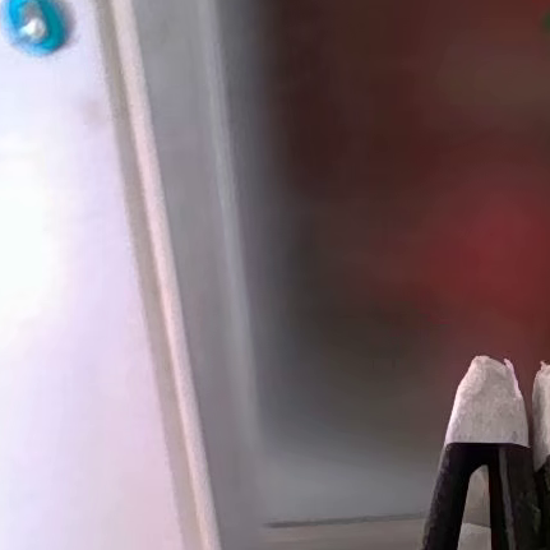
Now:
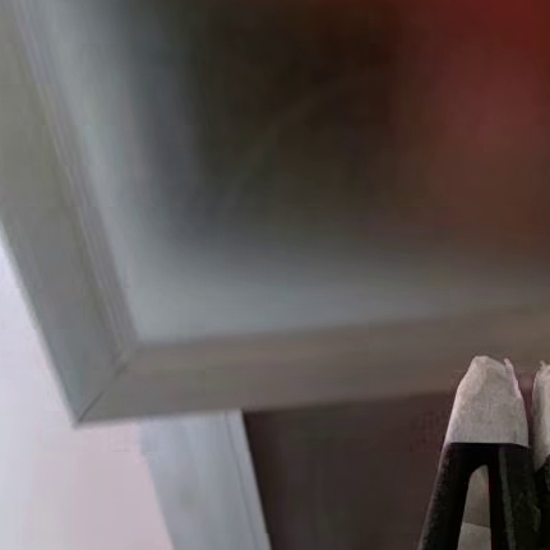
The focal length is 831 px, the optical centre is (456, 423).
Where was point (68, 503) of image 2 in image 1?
out of view
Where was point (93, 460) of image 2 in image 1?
[141, 545]
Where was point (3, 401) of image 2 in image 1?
[71, 496]
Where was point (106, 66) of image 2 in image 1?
[282, 389]
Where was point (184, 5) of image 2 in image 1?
[332, 362]
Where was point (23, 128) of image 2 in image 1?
[229, 419]
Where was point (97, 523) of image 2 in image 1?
out of view
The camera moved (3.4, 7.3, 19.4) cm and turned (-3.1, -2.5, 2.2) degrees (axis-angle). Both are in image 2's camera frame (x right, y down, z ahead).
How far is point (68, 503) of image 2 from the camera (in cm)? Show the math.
Same point in image 1: out of view, so can't triangulate
Estimated depth ≈ 89.3 cm
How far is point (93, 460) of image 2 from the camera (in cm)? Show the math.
Same point in image 1: (141, 545)
Lens distortion: small
With the camera's turn undone = (141, 545) rotated by (3.1, 2.5, -2.2) degrees = (188, 509)
Parallax in x = 188 − 93 = 95 px
Pixels from centre = 188 − 456 = -268 px
Depth = (focal length × move right − pixels from centre × move ahead) ÷ parallax = (831 × 3.4 − (-268) × 19.4) ÷ 95 = (2825.4 − (-5199.2)) ÷ 95 = 8024.6 ÷ 95 = 84.5 cm
